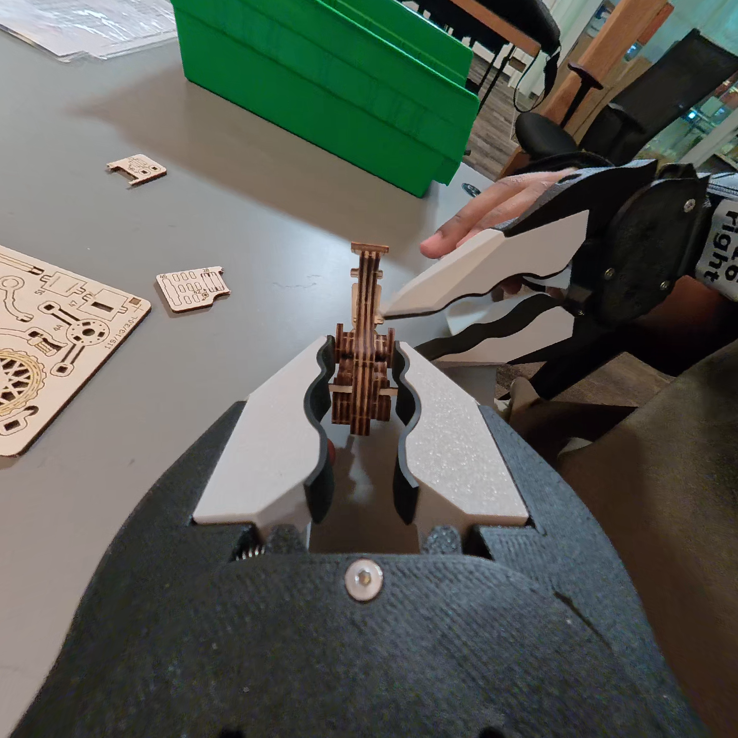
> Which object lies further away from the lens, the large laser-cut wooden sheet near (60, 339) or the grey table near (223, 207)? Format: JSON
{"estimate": "grey table"}
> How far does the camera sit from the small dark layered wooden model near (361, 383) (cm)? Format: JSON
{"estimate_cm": 14}
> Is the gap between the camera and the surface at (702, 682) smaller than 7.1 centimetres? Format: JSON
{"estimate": false}
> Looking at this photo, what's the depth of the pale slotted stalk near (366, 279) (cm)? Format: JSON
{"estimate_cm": 14}
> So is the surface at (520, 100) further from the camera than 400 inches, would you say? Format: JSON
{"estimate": false}
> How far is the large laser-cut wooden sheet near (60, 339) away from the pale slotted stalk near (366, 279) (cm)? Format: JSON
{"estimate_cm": 15}
